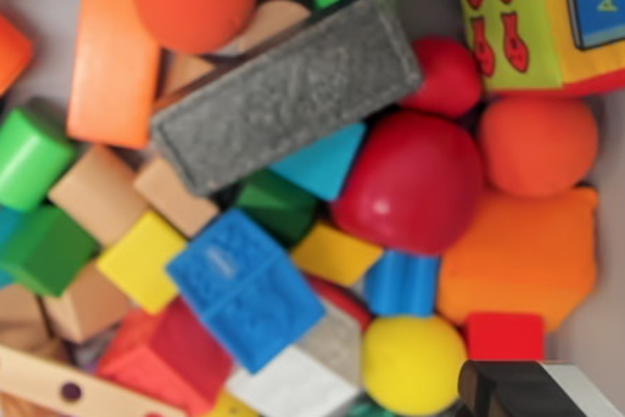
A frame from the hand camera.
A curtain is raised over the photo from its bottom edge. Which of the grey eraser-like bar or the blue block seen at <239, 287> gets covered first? the blue block
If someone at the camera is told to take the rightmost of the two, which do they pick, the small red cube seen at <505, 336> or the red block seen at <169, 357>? the small red cube
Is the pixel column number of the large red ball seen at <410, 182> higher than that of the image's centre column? yes
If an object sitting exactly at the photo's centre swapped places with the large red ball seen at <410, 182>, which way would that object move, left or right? right
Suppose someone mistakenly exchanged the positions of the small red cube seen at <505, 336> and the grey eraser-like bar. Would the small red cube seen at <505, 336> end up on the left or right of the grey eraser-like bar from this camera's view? left
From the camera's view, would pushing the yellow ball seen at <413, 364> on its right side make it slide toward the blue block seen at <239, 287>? yes
